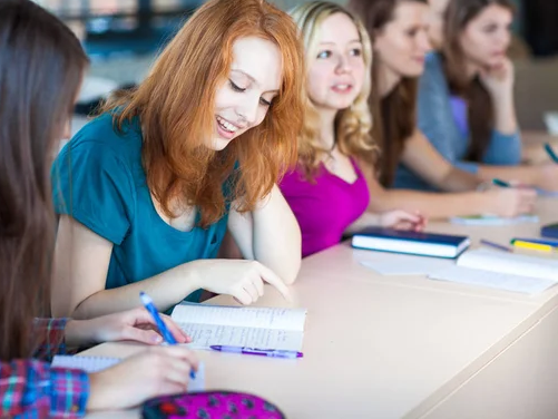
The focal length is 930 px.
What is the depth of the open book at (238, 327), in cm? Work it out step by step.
Opposite edges: (173, 320), (304, 327)
True size parallel to the image plane ≈ 23.1 cm
Size in pixels = sqrt((304 - 173)^2 + (327 - 320)^2) = 131 px
Depth = focal length * true size / size in pixels = 930 * 23.1 / 131 = 164.0 cm
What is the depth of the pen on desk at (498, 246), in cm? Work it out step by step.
Opposite edges: (479, 240), (513, 250)
True size parallel to the image plane ≈ 8.8 cm
Size in pixels = sqrt((513 - 479)^2 + (250 - 240)^2) = 35 px
Depth = focal length * true size / size in pixels = 930 * 8.8 / 35 = 233.8 cm
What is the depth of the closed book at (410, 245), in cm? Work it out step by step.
Opposite edges: (351, 237), (467, 248)
True size parallel to the image plane ≈ 28.5 cm
Size in pixels = sqrt((467 - 351)^2 + (248 - 237)^2) = 117 px
Depth = focal length * true size / size in pixels = 930 * 28.5 / 117 = 226.5 cm
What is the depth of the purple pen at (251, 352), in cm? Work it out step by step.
Opposite edges: (210, 348), (303, 355)
True size parallel to the image plane ≈ 15.1 cm
Size in pixels = sqrt((303 - 210)^2 + (355 - 348)^2) = 93 px
Depth = focal length * true size / size in pixels = 930 * 15.1 / 93 = 151.0 cm
